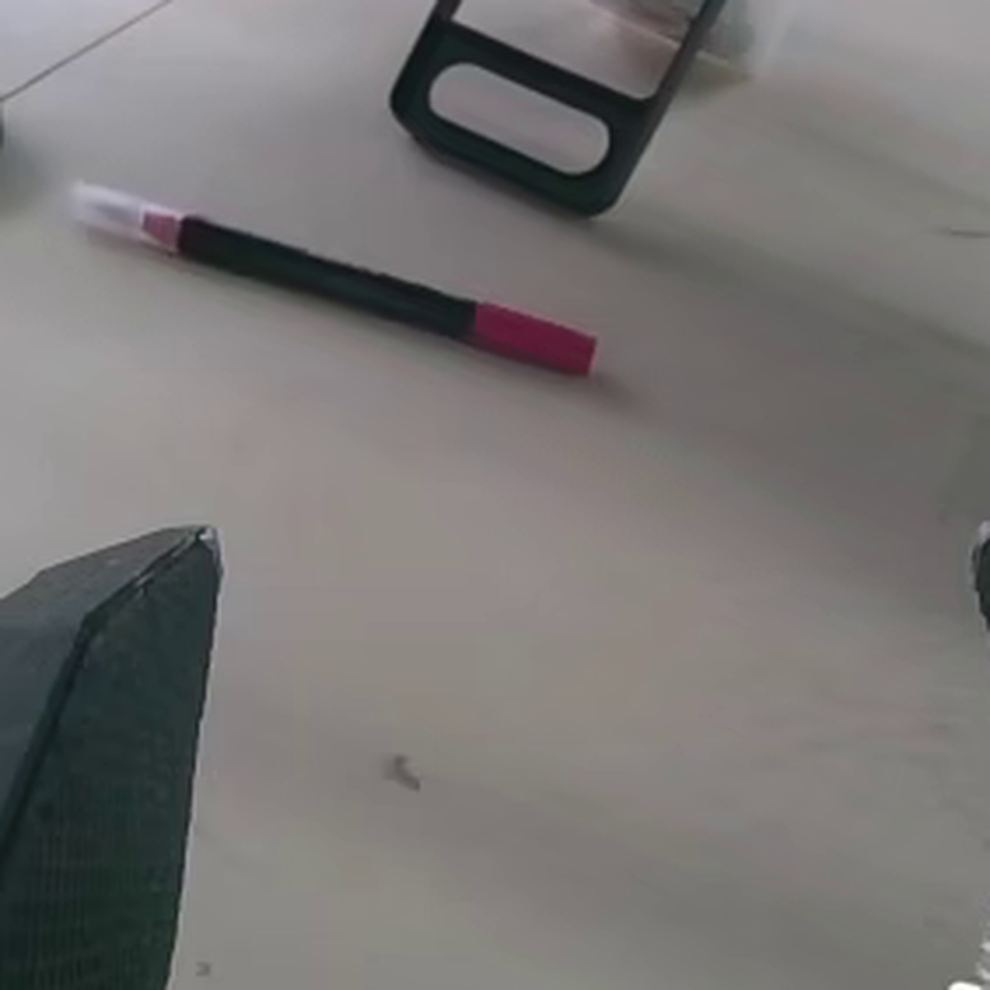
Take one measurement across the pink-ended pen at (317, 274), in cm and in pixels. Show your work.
True span ≈ 14.3 cm
Edge pixels: (80, 201), (591, 358)
Apparent span = √((591 − 80)² + (358 − 201)²) = 535 px
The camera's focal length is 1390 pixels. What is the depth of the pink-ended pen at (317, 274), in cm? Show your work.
Depth = focal length × true span ÷ apparent span = 1390 × 14.3 ÷ 535 = 37.2 cm
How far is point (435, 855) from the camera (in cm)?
23.9
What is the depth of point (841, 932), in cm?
24.1
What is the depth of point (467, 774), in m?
0.253
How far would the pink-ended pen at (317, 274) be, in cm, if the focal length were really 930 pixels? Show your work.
Depth = focal length × true span ÷ apparent span = 930 × 14.3 ÷ 535 = 24.9 cm
